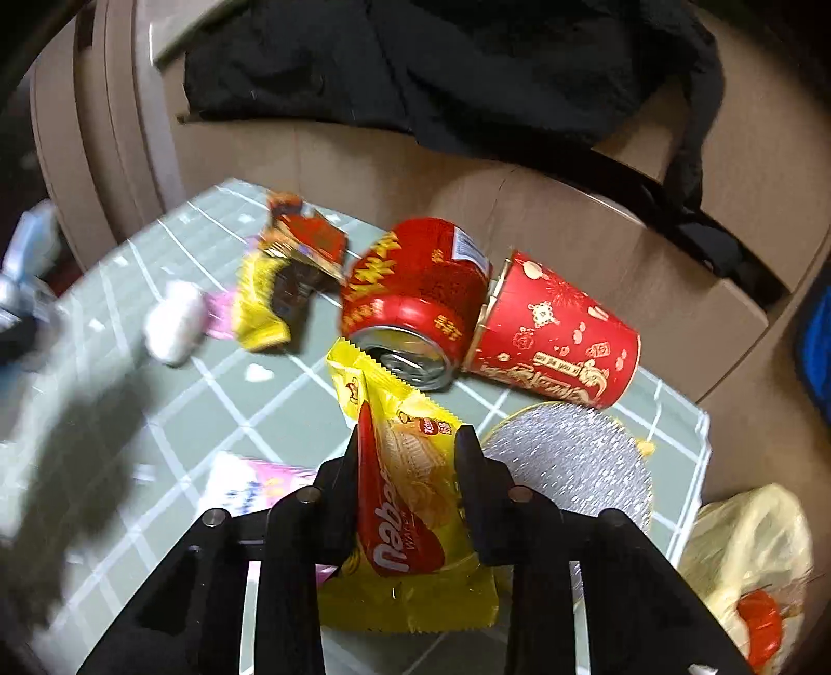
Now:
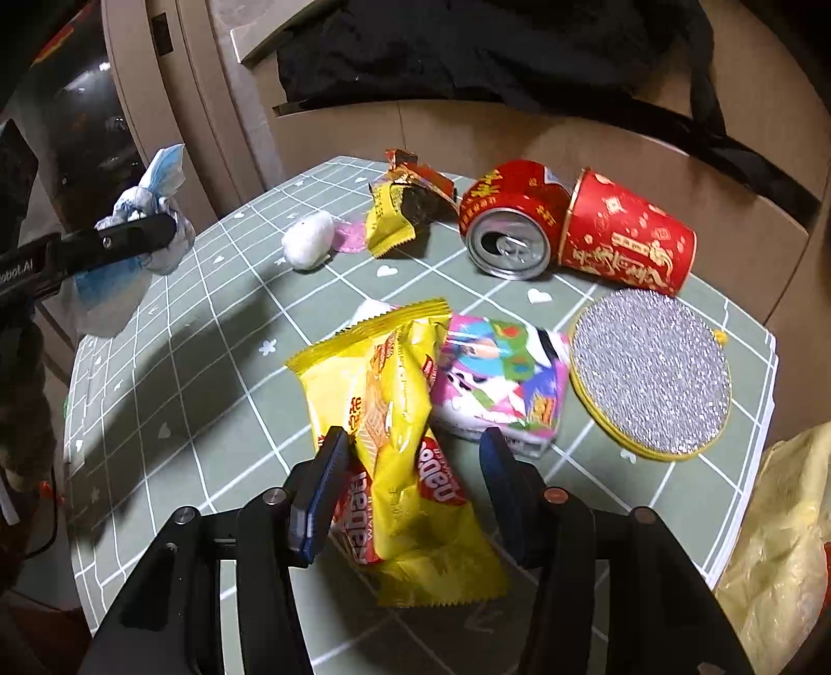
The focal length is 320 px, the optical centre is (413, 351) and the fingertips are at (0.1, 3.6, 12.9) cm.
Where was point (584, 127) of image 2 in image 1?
[518, 175]
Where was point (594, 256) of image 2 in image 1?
[509, 373]
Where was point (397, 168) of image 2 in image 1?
[271, 230]
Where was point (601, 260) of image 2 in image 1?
[516, 377]
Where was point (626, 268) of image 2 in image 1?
[547, 386]
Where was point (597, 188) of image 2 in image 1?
[524, 287]
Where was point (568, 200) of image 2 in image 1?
[482, 298]
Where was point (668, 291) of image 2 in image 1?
[595, 406]
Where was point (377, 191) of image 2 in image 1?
[245, 267]
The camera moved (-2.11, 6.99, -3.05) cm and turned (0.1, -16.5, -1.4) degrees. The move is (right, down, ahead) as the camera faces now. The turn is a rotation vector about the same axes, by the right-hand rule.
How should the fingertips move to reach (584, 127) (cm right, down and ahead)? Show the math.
Match in image 1: (518, 175)
Lens distortion: too large to triangulate
Depth ~ 18.2 cm
Right of the camera ~ 13.8 cm
Down from the camera ~ -18.1 cm
From the fingertips = (right, down, depth) - fingertips = (13.8, -18.1, 18.2) - (0.1, 3.6, 12.9) = (13.7, -21.7, 5.3) cm
Would closing now pinch that exact spot? no
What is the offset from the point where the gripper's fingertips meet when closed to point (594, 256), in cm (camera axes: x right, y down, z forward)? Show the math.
Match in image 1: (509, 373)
Lens distortion: too large to triangulate
Depth ~ 16.4 cm
Right of the camera ~ 11.0 cm
Down from the camera ~ -5.8 cm
From the fingertips = (right, down, depth) - fingertips = (11.0, -5.8, 16.4) - (0.1, 3.6, 12.9) = (10.9, -9.4, 3.5) cm
Would closing now pinch that exact spot? no
